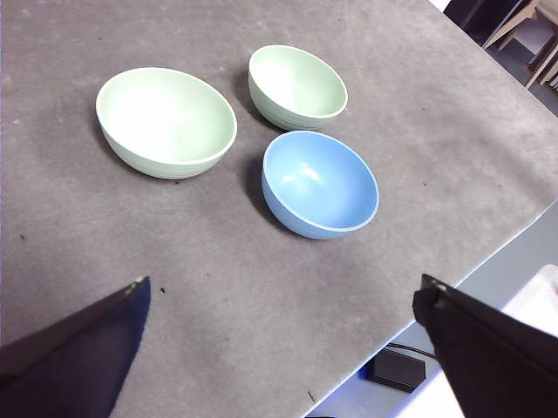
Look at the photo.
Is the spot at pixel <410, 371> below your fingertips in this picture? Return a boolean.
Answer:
True
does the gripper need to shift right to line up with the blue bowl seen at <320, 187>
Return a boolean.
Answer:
True
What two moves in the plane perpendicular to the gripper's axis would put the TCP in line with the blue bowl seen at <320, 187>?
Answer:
Right by 4.3 cm and down by 7.4 cm
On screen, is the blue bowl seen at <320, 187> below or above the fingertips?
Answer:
Above
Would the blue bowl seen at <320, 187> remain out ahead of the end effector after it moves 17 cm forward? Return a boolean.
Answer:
True
